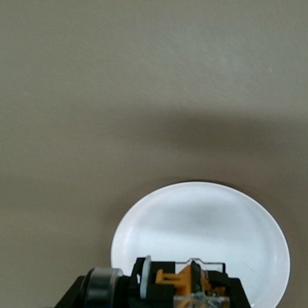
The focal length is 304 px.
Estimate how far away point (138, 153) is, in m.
0.305
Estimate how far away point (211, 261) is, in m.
0.327
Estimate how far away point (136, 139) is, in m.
0.302
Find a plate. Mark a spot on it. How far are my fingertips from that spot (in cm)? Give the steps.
Where the fingertips would meet: at (160, 291), depth: about 16.4 cm
Plate: at (202, 227), depth: about 31.8 cm
Forward = object depth - fingertip depth = 31.8 - 16.4 = 15.4 cm
Right of the fingertips: about 3.3 cm
Down from the fingertips: about -1.1 cm
Distance = sqrt(forward^2 + right^2 + down^2) = sqrt(15.4^2 + 3.3^2 + (-1.1)^2) = 15.8 cm
